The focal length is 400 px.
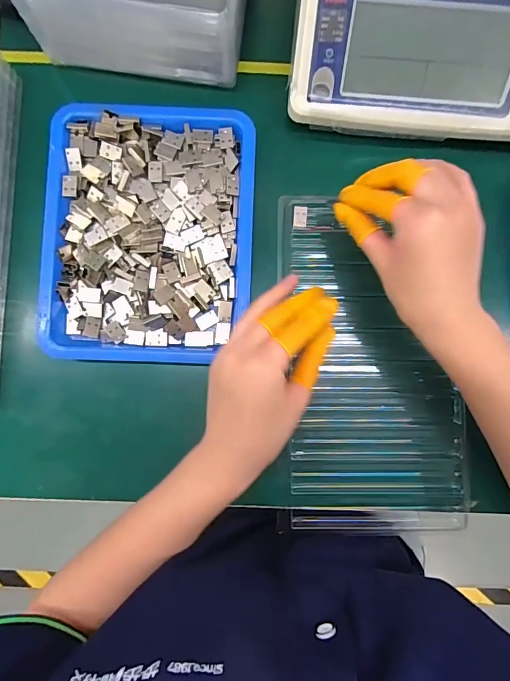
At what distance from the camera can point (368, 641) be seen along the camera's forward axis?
0.678ft

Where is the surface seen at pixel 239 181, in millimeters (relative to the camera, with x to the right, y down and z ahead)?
(-14, -136, 344)

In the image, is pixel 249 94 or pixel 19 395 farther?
pixel 249 94

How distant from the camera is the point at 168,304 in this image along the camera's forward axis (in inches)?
13.26

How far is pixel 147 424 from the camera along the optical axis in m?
0.36

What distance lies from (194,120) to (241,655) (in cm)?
38.1

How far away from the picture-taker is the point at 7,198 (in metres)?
0.36

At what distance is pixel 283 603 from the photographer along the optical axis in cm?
23.5

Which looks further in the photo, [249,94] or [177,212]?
[249,94]

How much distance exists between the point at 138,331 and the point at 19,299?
12.4cm

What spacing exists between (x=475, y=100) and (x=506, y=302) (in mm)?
178

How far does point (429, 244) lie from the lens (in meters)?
0.25

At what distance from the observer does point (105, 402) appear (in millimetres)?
355

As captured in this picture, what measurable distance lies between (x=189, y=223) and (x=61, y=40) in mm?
184

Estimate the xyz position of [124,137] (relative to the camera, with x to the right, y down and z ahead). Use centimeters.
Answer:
(-11.3, -17.6, 34.9)

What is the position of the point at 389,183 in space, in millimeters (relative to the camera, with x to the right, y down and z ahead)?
(95, -111, 283)

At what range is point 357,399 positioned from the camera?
16.46 inches

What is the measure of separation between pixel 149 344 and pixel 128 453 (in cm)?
9.9

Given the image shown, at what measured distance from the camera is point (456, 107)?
0.33m

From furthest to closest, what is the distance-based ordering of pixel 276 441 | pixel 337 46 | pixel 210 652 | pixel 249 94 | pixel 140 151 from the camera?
pixel 249 94, pixel 140 151, pixel 337 46, pixel 276 441, pixel 210 652

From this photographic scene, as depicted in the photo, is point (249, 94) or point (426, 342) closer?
point (426, 342)

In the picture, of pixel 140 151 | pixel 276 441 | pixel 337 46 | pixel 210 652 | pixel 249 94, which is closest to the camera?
pixel 210 652

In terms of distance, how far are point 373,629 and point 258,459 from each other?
11.4 cm
